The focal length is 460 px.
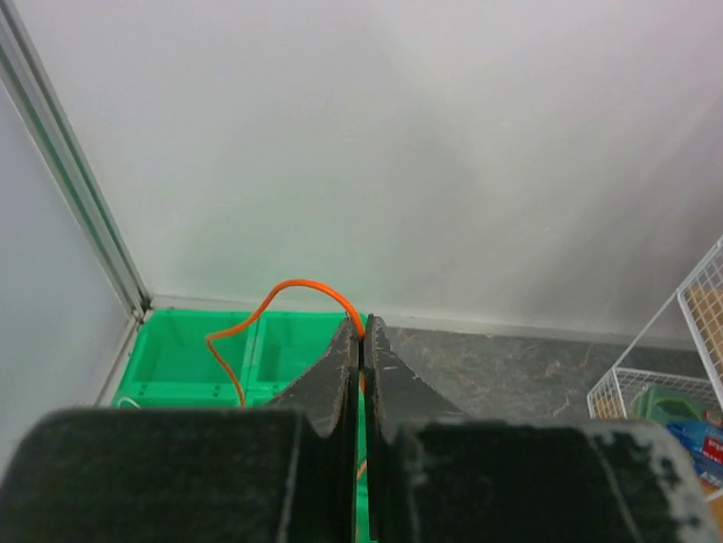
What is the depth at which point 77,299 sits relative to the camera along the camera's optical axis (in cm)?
61.9

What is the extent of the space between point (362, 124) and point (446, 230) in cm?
18.9

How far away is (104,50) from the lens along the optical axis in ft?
1.53

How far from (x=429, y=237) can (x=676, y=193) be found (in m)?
0.31

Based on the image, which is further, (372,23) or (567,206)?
(567,206)

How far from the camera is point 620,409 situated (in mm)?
583

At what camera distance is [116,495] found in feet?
0.10

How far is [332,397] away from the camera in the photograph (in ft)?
0.28

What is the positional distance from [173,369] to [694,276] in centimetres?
65.9

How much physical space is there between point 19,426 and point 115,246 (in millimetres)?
254

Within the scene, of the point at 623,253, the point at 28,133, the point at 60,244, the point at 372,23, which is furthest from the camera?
the point at 623,253

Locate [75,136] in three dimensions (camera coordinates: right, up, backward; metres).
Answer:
(-0.339, 0.161, -0.542)

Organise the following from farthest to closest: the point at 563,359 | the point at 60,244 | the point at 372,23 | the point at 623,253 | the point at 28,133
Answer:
the point at 563,359
the point at 623,253
the point at 60,244
the point at 28,133
the point at 372,23

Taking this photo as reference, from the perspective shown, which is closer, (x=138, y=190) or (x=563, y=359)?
(x=138, y=190)

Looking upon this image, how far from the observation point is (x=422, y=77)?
467 millimetres

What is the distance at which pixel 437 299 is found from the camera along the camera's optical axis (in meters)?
0.72

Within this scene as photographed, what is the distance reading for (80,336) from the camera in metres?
0.63

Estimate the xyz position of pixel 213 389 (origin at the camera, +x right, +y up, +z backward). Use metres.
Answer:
(-0.180, -0.143, -0.557)

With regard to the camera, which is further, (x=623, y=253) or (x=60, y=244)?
(x=623, y=253)

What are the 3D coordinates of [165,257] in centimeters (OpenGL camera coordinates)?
(-29.6, 2.1, -69.5)

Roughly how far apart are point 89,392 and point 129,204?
28.1 centimetres

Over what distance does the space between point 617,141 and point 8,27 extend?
63.6 cm

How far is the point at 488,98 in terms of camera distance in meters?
0.48
